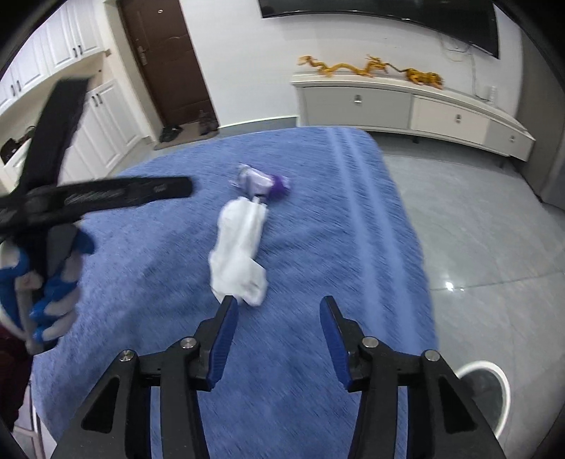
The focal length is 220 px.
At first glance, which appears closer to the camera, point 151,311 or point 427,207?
point 151,311

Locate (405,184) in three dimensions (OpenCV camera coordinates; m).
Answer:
(0.605, -0.290, 0.876)

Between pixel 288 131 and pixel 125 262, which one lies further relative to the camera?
pixel 288 131

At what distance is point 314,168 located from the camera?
26.1 cm

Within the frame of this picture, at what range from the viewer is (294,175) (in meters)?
0.259

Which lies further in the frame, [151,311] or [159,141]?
[159,141]

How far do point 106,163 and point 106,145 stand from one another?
0.173 m

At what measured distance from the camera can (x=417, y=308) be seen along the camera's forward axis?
0.469ft

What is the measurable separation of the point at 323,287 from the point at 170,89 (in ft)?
7.838

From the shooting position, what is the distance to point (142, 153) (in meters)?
1.760

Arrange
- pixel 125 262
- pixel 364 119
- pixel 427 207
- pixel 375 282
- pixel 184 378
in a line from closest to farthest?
pixel 184 378 → pixel 375 282 → pixel 125 262 → pixel 427 207 → pixel 364 119

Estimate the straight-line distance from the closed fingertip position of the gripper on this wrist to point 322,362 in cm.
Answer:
5.6

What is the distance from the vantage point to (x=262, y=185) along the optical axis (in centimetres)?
22.4

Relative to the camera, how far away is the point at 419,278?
157 mm

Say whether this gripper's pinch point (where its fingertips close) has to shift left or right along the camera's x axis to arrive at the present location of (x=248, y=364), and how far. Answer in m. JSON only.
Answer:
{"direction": "left", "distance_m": 0.023}

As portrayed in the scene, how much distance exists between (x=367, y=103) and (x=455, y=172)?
642mm

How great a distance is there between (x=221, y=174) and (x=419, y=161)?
118.0 centimetres

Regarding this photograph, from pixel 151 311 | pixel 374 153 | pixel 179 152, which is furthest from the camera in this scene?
pixel 179 152

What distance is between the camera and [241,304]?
0.175m

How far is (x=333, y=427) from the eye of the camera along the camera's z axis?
0.346ft

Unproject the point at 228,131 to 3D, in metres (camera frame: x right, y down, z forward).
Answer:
(-0.371, -0.851, 1.420)

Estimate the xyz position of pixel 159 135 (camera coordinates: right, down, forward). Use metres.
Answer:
(-1.295, -1.199, 1.882)

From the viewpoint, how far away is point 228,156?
1.051 ft

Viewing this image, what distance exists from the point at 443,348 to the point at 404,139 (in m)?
1.243

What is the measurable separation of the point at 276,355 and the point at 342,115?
116.6 centimetres

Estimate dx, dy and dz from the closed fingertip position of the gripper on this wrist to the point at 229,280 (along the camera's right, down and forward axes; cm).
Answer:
(-3.9, -1.0, 3.1)

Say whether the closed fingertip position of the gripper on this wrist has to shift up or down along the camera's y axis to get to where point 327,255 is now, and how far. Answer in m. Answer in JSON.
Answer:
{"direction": "up", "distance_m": 0.028}
